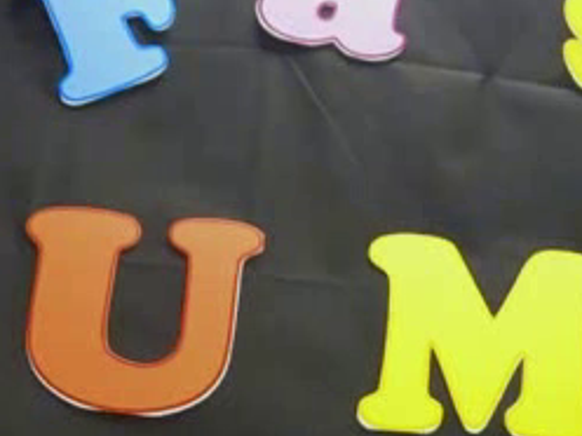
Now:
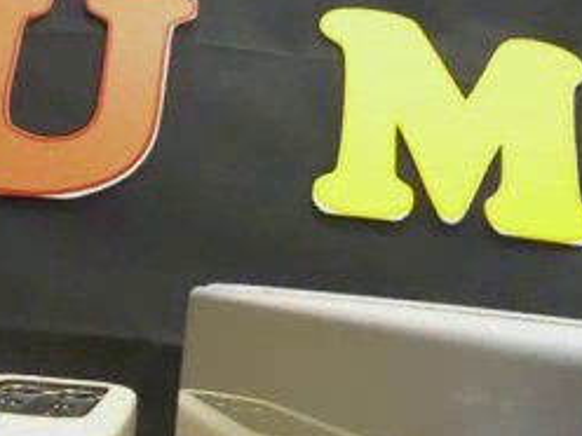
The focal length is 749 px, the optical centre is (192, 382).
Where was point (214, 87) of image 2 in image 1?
[277, 316]
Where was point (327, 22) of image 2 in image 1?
[375, 248]
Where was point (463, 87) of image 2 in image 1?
[492, 306]
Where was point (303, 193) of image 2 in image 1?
[350, 411]
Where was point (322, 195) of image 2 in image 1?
[366, 413]
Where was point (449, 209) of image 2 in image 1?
[473, 421]
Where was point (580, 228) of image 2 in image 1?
out of view
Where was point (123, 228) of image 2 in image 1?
out of view
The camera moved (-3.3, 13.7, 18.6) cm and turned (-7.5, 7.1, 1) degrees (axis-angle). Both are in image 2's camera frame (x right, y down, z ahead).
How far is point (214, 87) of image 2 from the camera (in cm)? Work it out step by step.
Same point in image 1: (277, 316)
Lens distortion: too large to triangulate
Depth ~ 75.2 cm
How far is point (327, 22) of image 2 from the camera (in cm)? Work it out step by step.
Same point in image 1: (375, 248)
Lens distortion: too large to triangulate
Depth ~ 75.7 cm
